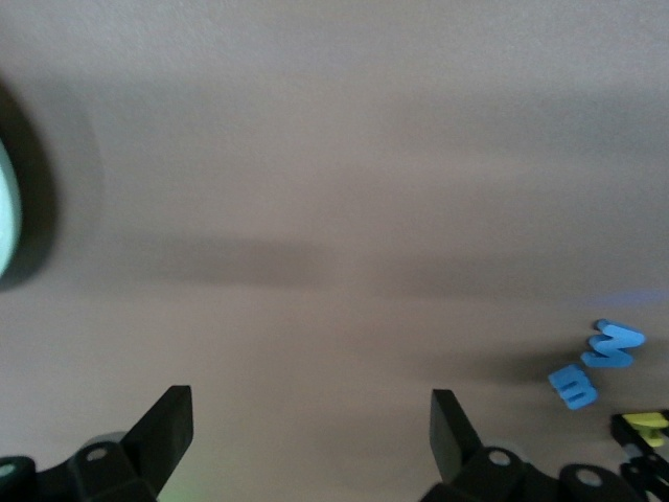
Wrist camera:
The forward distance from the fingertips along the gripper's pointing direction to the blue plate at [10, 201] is 9 cm.
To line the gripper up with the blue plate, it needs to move 19 cm left.
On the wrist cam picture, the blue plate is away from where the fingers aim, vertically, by 9 cm up.
